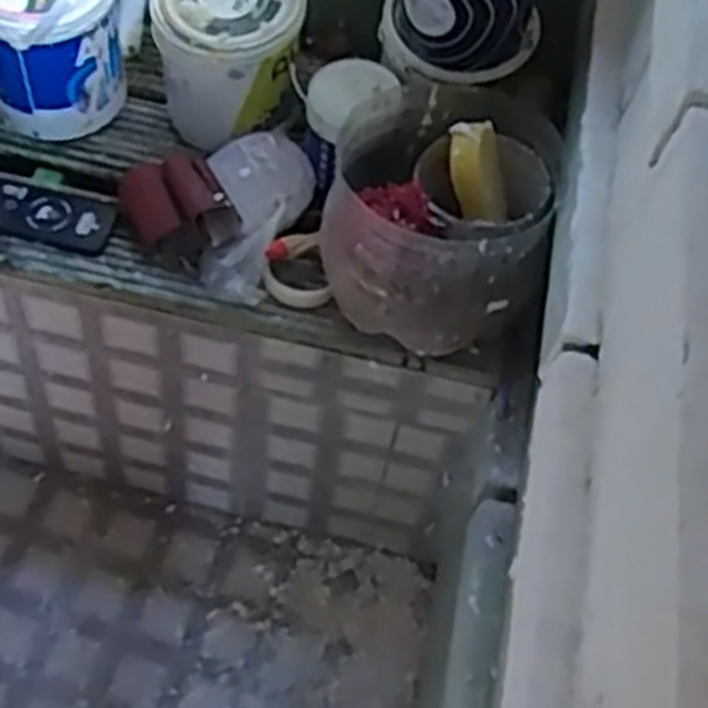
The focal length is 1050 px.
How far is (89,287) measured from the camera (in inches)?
47.80

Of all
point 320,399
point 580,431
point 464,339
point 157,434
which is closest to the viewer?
point 580,431

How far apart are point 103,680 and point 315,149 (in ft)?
2.63

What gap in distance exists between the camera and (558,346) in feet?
3.06

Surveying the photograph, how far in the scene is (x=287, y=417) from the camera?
4.480ft

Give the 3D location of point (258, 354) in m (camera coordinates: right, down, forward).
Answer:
(-0.114, 0.000, 1.247)

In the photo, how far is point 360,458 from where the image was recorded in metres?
1.41

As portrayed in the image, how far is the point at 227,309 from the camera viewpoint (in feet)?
3.95

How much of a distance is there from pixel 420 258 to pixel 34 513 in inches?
33.02

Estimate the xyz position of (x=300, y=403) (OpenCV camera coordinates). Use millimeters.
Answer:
(-69, 62, 1328)

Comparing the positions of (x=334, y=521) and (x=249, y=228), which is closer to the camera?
(x=249, y=228)

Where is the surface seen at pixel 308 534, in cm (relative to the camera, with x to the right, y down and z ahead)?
(-7.2, 27.8, 162.6)

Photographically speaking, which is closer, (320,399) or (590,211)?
(590,211)

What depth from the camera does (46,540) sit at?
1.58m

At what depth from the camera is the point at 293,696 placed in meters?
1.51

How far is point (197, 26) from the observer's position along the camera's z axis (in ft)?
3.92

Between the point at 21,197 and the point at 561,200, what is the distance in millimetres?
643

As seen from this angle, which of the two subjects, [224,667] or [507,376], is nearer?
[507,376]

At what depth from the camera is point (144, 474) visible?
1.57 meters

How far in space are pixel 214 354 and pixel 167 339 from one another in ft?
0.20

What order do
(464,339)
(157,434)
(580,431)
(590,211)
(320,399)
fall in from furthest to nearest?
(157,434)
(320,399)
(464,339)
(590,211)
(580,431)

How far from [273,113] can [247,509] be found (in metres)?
0.63

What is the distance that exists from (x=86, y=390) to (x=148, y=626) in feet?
1.23
